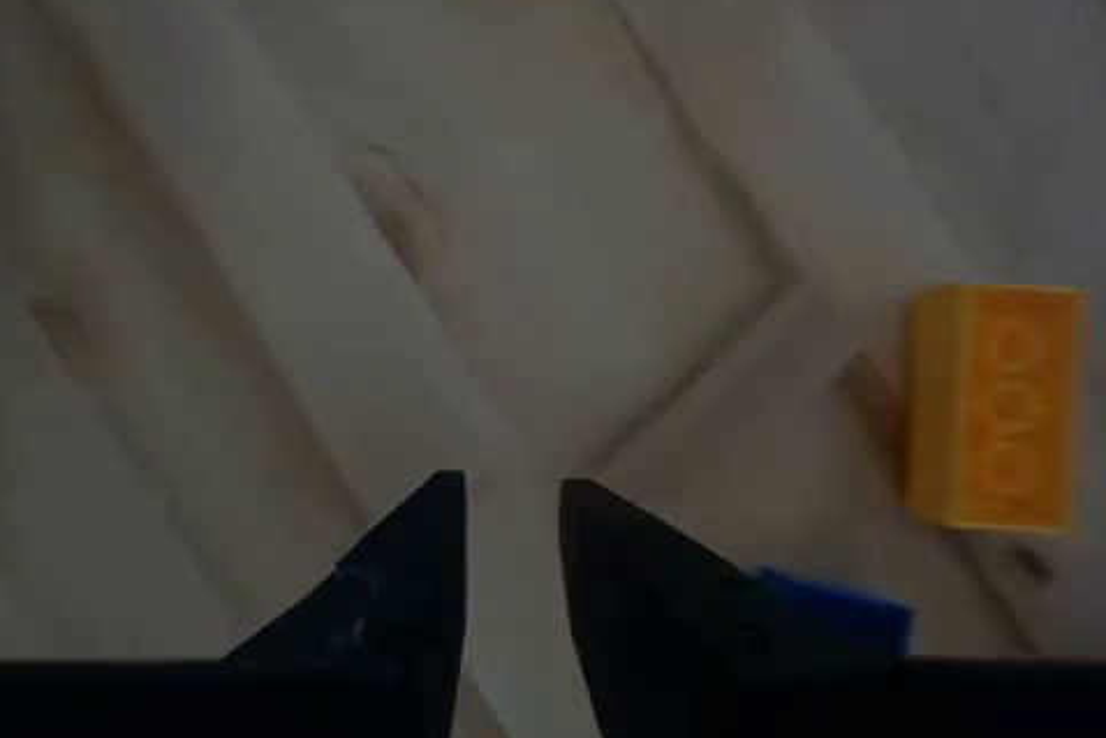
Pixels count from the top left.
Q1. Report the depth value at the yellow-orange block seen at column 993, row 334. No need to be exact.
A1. About 8 in from the camera.

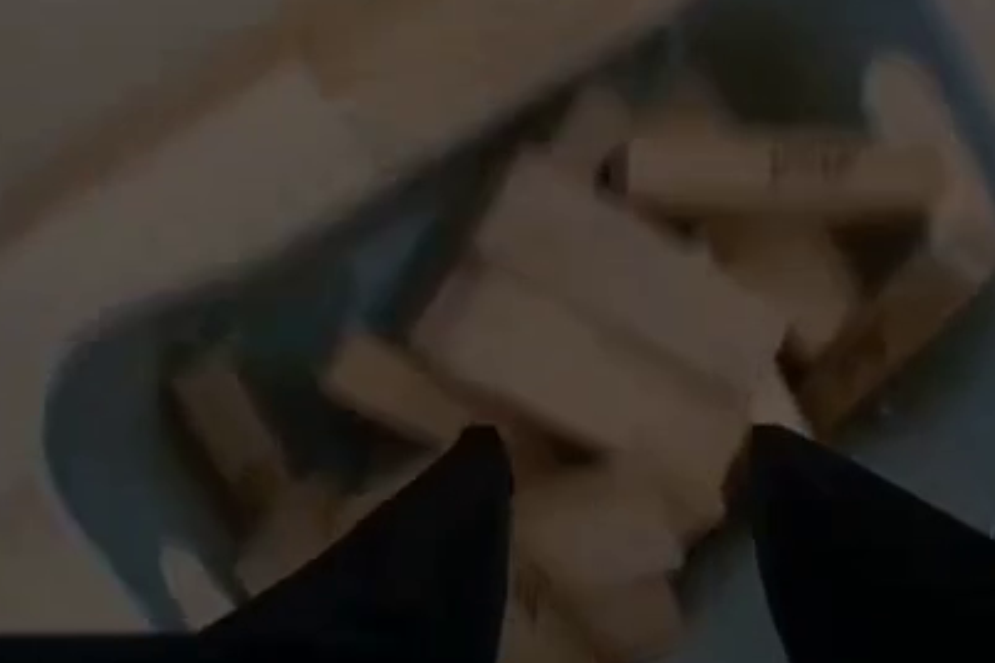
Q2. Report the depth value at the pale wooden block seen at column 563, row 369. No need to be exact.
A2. About 7 in from the camera.

